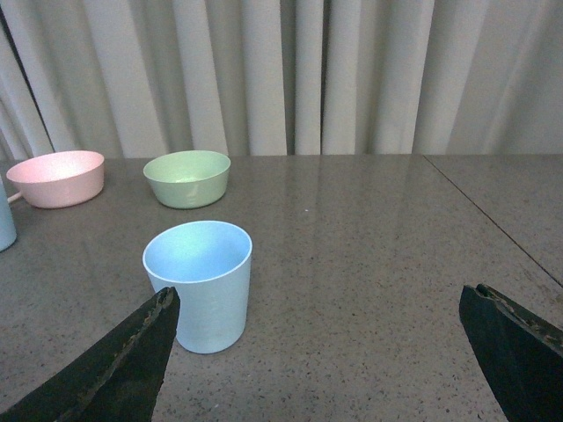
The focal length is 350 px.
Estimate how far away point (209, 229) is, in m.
0.284
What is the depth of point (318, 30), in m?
0.540
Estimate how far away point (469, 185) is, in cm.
52.8
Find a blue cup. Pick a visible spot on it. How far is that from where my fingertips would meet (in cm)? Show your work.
Where the fingertips would meet: pixel (309, 293), depth ≈ 10.0 cm
Blue cup: pixel (200, 258), depth ≈ 29.1 cm
Forward = object depth - fingertip depth = 29.1 - 10.0 = 19.1 cm
Right of the fingertips ≈ -7.6 cm
Down from the fingertips ≈ 1.4 cm
Total distance = √(forward² + right² + down²) = √(19.1² + (-7.6)² + 1.4²) = 20.6 cm
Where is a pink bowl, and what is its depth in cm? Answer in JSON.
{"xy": [40, 185], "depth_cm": 44.4}
